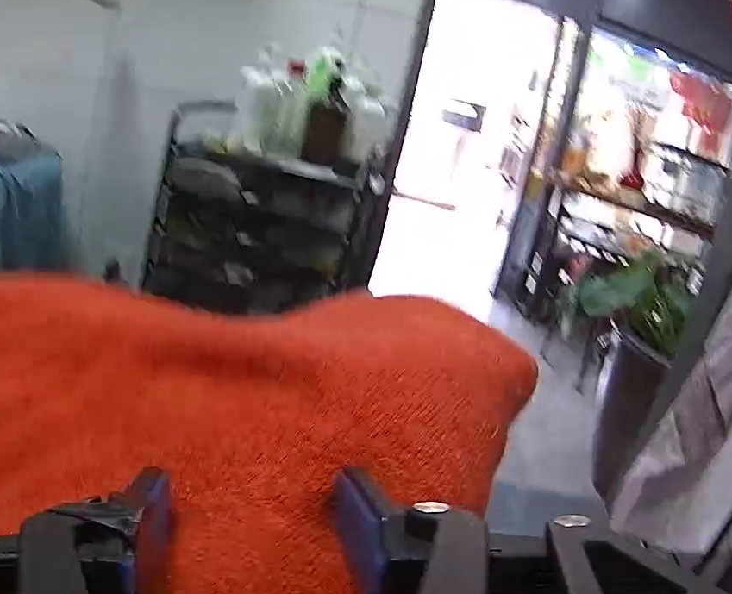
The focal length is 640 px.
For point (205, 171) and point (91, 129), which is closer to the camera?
point (205, 171)

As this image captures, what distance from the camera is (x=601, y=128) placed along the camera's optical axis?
12.707 feet

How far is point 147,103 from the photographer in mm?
1348

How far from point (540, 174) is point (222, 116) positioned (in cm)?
319.7

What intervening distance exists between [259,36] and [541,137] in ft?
9.713

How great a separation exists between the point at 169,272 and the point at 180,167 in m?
0.175

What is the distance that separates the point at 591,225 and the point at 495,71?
1141 mm

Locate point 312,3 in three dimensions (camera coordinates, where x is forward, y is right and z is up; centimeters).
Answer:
(127.8, -9.6, 63.3)

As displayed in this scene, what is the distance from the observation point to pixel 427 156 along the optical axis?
4.067 m

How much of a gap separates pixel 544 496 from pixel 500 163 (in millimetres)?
2682

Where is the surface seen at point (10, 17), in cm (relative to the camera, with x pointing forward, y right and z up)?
(128.4, -83.7, 70.5)

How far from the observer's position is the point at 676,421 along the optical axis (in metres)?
1.274

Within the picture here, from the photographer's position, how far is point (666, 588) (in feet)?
0.228

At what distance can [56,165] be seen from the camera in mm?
1202

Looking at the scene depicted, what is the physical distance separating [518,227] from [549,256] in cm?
41.5

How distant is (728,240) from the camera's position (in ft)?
4.260

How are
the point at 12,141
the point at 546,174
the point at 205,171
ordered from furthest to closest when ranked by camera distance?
1. the point at 546,174
2. the point at 12,141
3. the point at 205,171

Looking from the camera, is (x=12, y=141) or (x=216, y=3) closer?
(x=12, y=141)

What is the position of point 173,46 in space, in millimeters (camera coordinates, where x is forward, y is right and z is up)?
(1311, -412, 569)

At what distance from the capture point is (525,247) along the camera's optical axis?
3958 mm

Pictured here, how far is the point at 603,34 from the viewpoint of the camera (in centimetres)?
364.9

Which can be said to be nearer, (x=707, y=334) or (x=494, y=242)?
(x=707, y=334)

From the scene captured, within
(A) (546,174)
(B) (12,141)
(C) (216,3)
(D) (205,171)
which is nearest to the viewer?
(D) (205,171)
